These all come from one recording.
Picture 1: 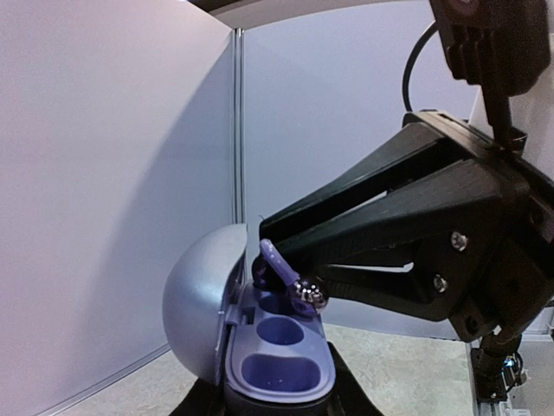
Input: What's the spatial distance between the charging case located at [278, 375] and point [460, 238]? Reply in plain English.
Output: My estimate is 2.6 inches.
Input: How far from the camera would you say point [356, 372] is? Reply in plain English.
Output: It's about 22.4 inches away.
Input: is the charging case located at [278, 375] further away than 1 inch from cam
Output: yes
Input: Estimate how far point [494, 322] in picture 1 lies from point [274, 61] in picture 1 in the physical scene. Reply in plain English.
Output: Looks like 36.4 inches.
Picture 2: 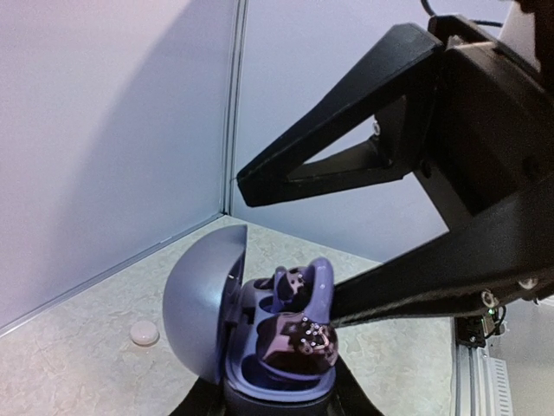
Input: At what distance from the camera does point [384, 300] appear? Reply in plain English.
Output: I'd estimate 2.4 inches.
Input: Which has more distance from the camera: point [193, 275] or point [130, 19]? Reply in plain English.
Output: Point [130, 19] is more distant.
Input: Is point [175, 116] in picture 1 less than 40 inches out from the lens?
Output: yes
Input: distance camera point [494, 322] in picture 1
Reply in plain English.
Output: 3.2 inches or so.
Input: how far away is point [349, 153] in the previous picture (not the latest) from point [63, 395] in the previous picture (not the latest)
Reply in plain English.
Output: Just about 36.3 inches.
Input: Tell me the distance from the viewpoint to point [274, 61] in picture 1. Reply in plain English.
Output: It's 33.9 inches away.
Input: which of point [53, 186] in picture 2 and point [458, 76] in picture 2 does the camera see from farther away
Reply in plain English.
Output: Looks like point [53, 186] in picture 2.
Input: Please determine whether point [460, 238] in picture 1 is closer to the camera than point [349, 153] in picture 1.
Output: yes
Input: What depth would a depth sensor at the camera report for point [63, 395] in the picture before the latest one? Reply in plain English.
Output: 16.3 inches, roughly.
